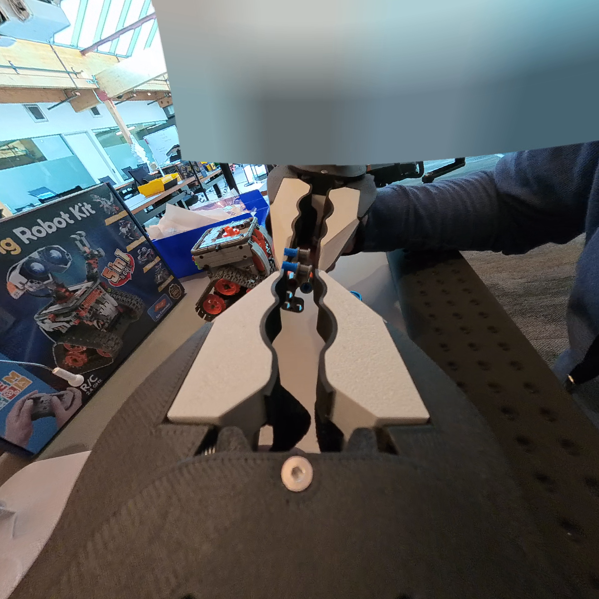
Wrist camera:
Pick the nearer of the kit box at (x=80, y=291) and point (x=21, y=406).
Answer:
Point (x=21, y=406)
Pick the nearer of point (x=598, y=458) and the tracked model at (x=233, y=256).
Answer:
Point (x=598, y=458)
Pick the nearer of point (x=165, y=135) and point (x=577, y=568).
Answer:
Point (x=577, y=568)
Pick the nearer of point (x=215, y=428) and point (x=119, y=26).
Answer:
Point (x=215, y=428)
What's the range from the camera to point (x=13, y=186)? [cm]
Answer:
Roughly 459.8 centimetres
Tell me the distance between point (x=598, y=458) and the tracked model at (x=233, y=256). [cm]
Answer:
Roughly 39.3 centimetres
